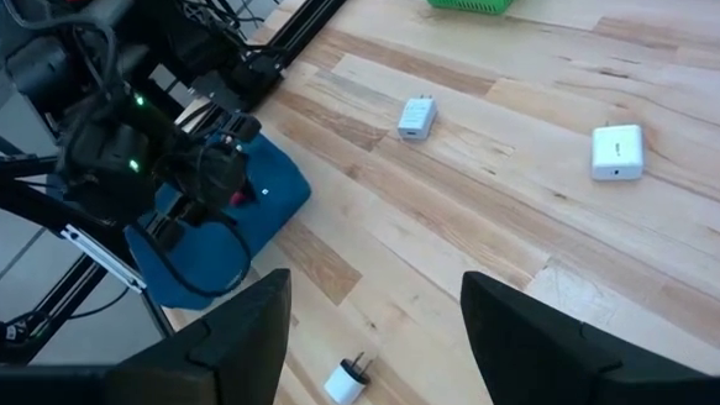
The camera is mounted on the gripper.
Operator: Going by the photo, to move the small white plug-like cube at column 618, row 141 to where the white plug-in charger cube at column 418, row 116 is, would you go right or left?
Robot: Left.
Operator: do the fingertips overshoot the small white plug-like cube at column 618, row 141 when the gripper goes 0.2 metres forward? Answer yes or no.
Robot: No.
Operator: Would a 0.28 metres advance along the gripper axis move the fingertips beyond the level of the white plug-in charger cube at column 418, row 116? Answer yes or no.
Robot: No.
